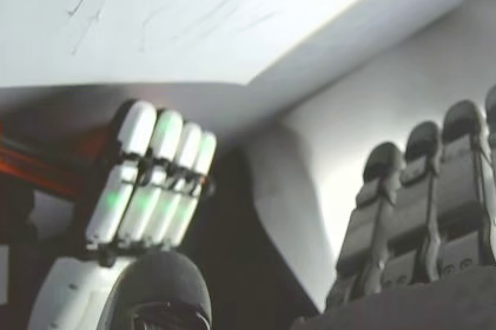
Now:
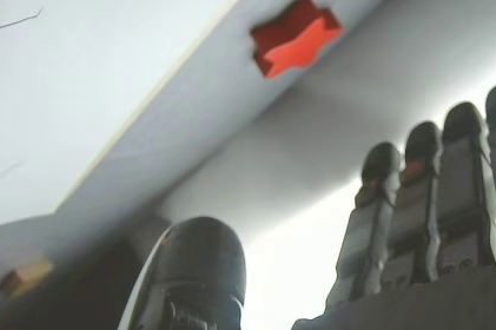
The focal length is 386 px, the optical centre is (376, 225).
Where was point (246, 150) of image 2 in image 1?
[387, 69]
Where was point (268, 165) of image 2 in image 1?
[404, 86]
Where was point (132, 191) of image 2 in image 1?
[287, 89]
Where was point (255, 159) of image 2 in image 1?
[393, 79]
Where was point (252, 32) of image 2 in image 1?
out of view
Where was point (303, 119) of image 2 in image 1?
[452, 43]
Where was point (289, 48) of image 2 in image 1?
out of view
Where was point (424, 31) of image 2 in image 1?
out of view
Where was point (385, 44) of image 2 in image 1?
out of view
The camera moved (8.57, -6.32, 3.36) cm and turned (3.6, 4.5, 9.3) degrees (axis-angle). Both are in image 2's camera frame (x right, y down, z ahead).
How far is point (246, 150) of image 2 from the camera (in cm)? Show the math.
Same point in image 1: (387, 69)
Lens distortion: small
With the camera's turn undone = (387, 69) rotated by (-3.6, -4.5, -9.3) degrees = (334, 99)
Parallax in x = 334 − 246 = 88 px
Pixels from centre = 334 − 376 = -42 px
Depth = (focal length × move right − pixels from centre × move ahead) / parallax = (386 × 8.57 − (-42) × 3.36) / 88 = (3308.02 − (-141.12)) / 88 = 3449.14 / 88 = 39.2 cm
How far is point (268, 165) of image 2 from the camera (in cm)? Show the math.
Same point in image 1: (404, 86)
Lens distortion: small
With the camera's turn undone = (404, 86) rotated by (-3.6, -4.5, -9.3) degrees = (353, 113)
Parallax in x = 353 − 268 = 85 px
Pixels from centre = 353 − 376 = -23 px
Depth = (focal length × move right − pixels from centre × move ahead) / parallax = (386 × 8.57 − (-23) × 3.36) / 85 = (3308.02 − (-77.28)) / 85 = 3385.3 / 85 = 39.8 cm
